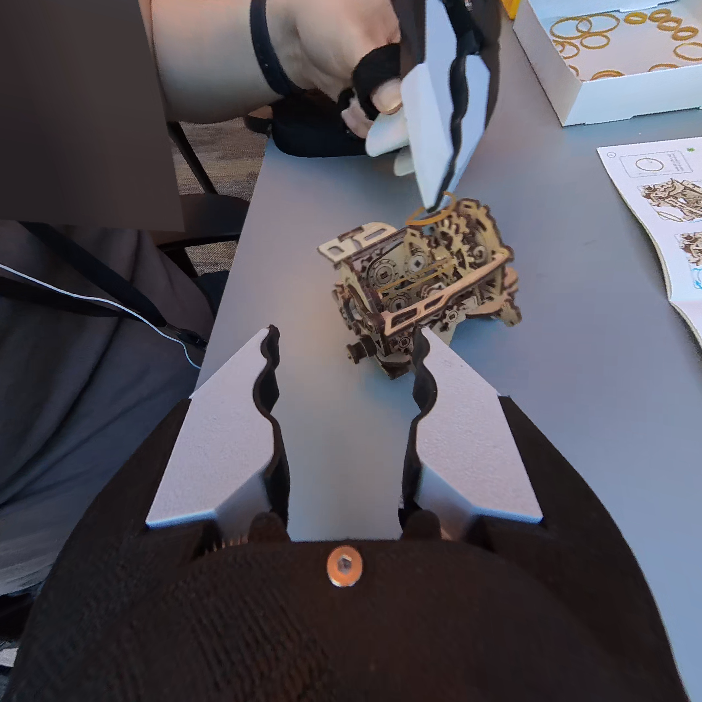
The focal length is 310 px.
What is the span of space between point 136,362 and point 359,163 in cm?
26.4

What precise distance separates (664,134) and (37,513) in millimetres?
564

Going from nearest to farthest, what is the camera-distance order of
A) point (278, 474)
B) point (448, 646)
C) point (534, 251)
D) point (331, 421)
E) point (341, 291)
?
point (448, 646), point (278, 474), point (341, 291), point (331, 421), point (534, 251)

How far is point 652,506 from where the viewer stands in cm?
15.5

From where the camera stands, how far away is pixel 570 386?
18.4 cm

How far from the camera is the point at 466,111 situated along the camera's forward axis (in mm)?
172

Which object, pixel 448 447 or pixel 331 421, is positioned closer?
pixel 448 447

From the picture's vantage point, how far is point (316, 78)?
0.238 metres

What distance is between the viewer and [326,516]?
171 mm

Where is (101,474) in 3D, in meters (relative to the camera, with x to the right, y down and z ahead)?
(-0.189, 0.094, 0.232)

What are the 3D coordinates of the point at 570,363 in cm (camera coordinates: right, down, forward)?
(13.5, 0.8, 19.0)

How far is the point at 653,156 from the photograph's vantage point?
249 millimetres

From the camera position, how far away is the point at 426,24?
15.2cm

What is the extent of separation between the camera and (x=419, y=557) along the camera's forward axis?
51 mm

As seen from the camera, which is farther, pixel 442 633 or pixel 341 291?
pixel 341 291

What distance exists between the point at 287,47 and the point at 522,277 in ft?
0.806

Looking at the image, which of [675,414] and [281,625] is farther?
[675,414]

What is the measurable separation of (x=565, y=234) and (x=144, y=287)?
352 millimetres

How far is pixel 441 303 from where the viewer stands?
138 mm

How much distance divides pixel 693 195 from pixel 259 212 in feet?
1.106

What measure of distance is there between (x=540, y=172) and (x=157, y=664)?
34.2 centimetres

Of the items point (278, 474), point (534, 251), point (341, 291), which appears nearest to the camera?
point (278, 474)

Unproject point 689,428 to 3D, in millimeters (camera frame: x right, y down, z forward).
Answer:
(184, 42, 167)
